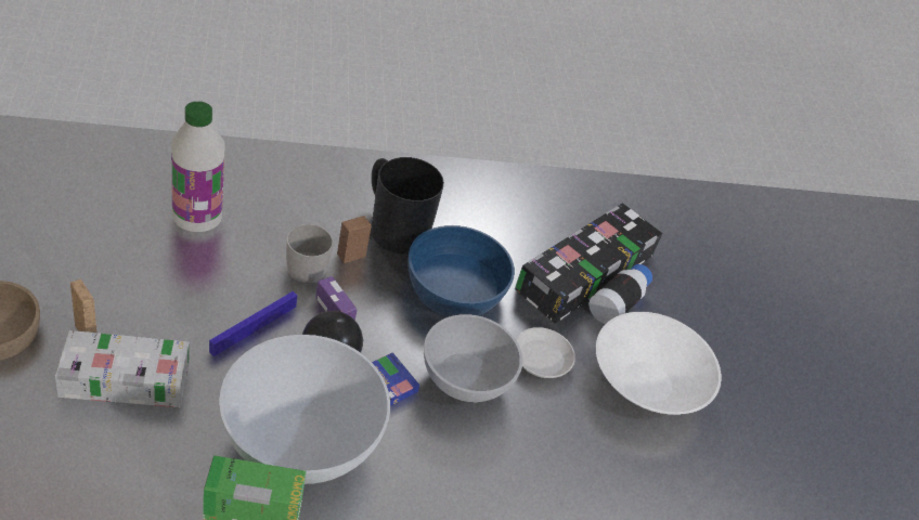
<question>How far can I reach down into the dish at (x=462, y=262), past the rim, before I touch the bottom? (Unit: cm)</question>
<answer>3.7</answer>
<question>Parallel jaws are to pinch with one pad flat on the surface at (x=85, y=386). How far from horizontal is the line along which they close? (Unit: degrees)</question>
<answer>0</answer>
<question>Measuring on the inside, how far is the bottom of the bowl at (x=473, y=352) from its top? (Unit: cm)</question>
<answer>4.0</answer>
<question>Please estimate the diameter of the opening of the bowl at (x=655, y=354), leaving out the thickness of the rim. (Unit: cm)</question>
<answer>14.2</answer>
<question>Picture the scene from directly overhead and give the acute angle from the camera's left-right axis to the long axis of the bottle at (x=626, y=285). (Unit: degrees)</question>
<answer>51</answer>
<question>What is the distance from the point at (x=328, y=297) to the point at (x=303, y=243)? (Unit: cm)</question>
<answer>9.6</answer>
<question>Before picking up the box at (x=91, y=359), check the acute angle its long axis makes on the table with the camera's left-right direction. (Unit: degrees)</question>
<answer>2</answer>
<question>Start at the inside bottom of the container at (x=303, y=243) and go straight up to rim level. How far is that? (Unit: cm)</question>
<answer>4.3</answer>
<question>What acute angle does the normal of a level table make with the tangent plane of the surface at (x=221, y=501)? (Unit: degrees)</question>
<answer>0</answer>
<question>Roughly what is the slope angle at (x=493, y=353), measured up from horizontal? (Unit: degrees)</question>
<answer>53</answer>
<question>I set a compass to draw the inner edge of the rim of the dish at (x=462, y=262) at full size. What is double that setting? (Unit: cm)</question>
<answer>12.2</answer>
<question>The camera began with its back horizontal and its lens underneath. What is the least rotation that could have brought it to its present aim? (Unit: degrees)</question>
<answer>46</answer>
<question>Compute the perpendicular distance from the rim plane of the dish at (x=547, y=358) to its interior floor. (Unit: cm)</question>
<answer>1.2</answer>
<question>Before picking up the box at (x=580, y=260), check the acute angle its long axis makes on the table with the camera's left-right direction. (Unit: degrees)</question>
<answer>45</answer>
